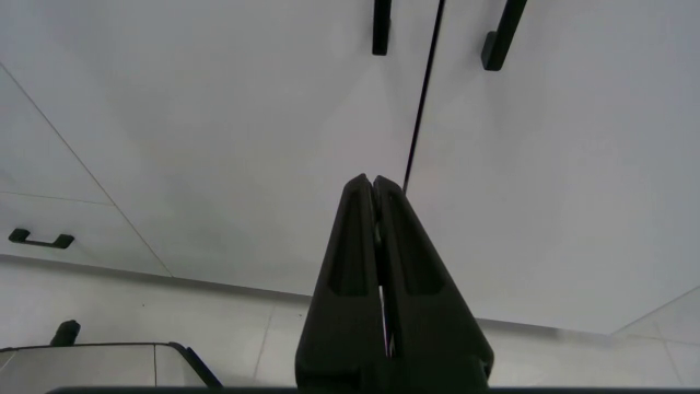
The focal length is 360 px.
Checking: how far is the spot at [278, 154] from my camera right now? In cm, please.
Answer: 34
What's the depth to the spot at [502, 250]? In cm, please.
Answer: 43
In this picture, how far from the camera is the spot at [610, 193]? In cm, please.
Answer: 34
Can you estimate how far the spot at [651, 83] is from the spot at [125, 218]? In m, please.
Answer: 0.58
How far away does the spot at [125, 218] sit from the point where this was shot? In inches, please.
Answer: 19
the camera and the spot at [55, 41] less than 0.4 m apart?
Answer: Yep
